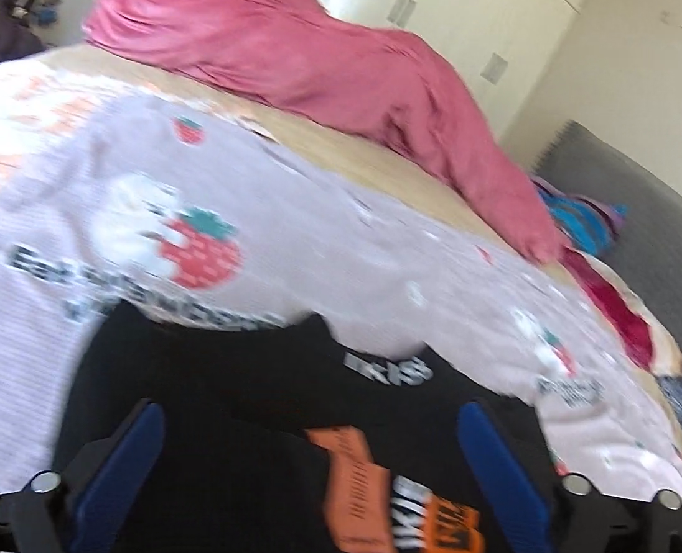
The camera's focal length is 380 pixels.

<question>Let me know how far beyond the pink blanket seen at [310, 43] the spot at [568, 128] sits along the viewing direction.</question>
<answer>The gap is 99.0cm.</answer>
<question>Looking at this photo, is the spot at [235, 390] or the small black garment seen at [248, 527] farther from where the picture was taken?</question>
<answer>It's the spot at [235, 390].</answer>
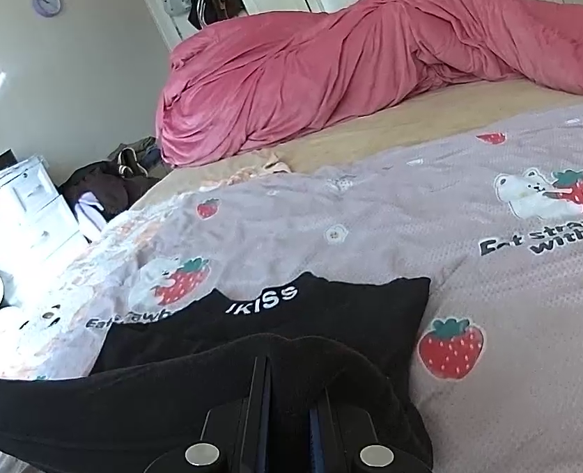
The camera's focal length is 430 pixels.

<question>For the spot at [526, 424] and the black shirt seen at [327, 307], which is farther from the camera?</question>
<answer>the black shirt seen at [327, 307]</answer>
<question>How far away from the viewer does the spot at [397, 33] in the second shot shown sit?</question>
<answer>113.8cm.</answer>
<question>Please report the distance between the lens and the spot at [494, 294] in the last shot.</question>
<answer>That's 36.2cm.</answer>
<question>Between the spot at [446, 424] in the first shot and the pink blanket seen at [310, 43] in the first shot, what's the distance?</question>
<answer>My estimate is 98.7cm.</answer>
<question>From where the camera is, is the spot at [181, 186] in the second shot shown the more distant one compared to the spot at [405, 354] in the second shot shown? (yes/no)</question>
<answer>yes</answer>
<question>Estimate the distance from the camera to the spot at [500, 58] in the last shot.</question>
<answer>It's 104.8cm away.</answer>
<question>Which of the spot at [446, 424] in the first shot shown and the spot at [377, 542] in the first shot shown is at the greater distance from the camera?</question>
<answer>I think the spot at [446, 424] in the first shot shown.</answer>
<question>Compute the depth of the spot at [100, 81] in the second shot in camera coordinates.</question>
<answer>Depth: 259.5cm.</answer>
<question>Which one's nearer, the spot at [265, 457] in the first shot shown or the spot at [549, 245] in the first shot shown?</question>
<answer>The spot at [265, 457] in the first shot shown, by the look of it.</answer>
